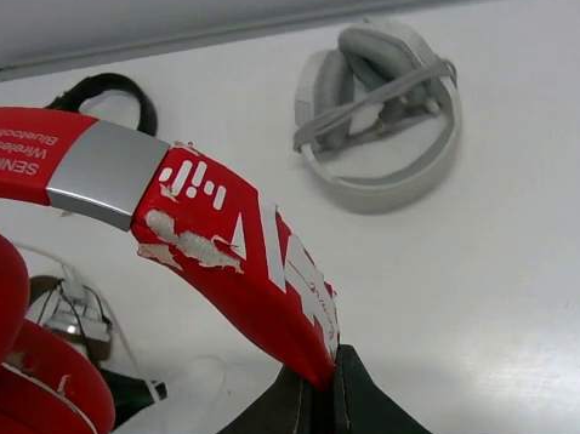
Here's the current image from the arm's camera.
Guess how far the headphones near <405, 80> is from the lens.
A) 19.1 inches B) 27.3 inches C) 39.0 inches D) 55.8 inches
A
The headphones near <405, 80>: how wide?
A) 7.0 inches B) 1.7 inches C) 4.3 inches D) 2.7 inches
A
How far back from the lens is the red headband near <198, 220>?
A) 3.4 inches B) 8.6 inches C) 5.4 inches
A
